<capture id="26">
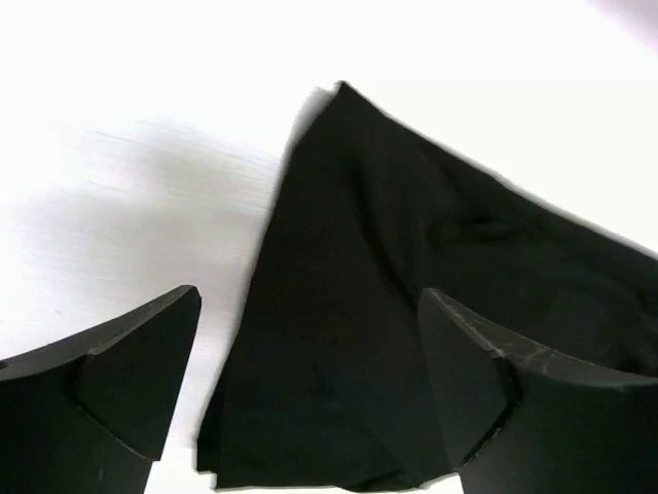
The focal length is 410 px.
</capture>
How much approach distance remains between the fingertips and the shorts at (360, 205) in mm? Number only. 110
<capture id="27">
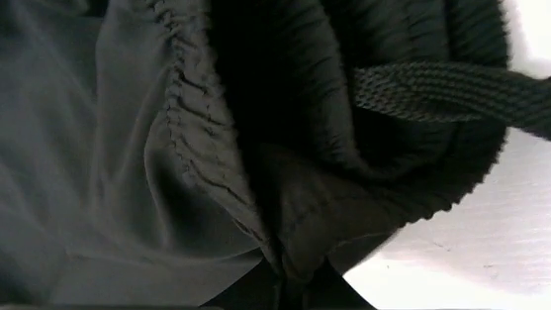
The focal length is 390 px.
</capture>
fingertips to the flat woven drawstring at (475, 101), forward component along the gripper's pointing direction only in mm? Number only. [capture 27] 6
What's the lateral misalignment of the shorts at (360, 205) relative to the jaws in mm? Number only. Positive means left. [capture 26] -30
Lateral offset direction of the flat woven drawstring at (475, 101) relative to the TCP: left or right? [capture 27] right
